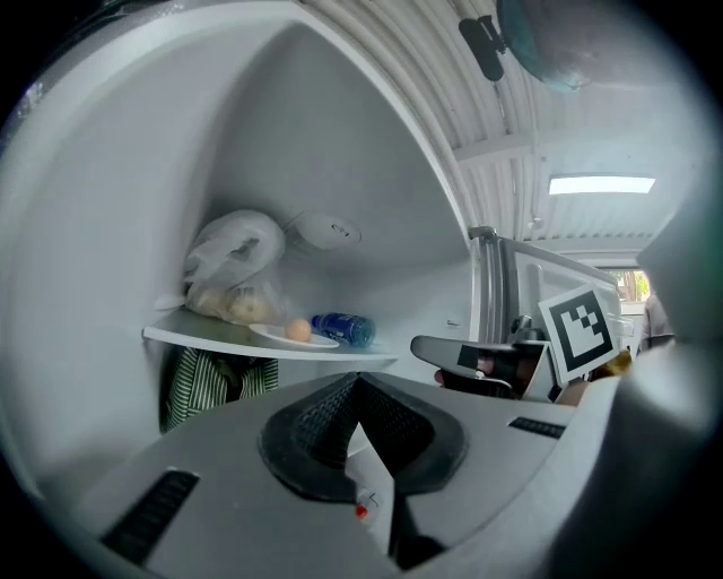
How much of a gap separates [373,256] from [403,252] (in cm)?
7.3

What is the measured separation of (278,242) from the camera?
0.253 meters

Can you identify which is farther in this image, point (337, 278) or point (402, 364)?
point (337, 278)

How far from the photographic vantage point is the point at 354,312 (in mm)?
485

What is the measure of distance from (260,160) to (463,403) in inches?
11.06

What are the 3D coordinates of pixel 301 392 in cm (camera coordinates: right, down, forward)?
(-3.0, 5.3, 7.7)

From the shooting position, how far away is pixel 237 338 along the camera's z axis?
17.6 centimetres

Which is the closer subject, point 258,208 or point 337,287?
point 258,208

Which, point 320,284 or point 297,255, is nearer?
point 297,255

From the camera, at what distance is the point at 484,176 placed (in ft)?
4.252

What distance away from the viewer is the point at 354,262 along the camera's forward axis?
440 millimetres

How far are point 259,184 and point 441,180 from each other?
23.9cm

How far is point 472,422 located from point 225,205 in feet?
1.254

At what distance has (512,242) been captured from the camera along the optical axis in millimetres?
271

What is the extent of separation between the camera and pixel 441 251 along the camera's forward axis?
0.311m

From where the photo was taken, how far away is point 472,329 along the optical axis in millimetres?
281

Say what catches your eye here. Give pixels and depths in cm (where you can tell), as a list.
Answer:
- blue water bottle (346,329)
- brown egg (297,329): 27.6 cm
- white plate (271,334)
- striped cloth (203,382)

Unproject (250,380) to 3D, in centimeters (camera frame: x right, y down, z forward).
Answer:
(-15.9, 13.1, 20.4)
